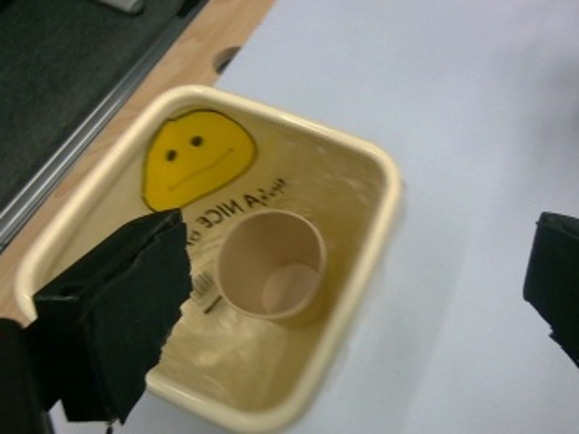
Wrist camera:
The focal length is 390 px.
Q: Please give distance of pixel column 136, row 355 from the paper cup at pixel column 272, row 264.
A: Around 0.254m
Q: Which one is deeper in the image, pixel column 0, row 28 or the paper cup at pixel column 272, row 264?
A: Pixel column 0, row 28
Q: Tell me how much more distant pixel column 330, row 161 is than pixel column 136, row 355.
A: Around 0.160m
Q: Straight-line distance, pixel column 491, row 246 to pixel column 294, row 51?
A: Around 0.296m
